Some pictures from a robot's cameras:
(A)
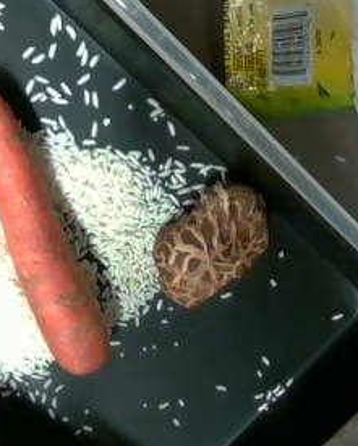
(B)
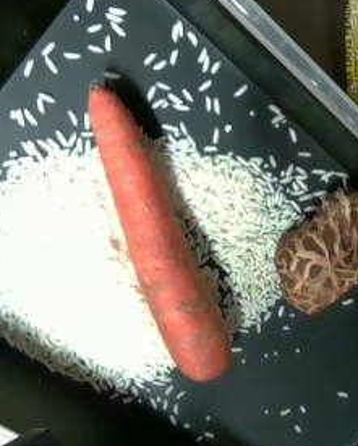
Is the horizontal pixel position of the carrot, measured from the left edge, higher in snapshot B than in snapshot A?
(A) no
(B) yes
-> B
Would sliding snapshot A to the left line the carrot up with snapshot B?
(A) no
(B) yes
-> A
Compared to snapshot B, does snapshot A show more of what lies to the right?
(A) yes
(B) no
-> A
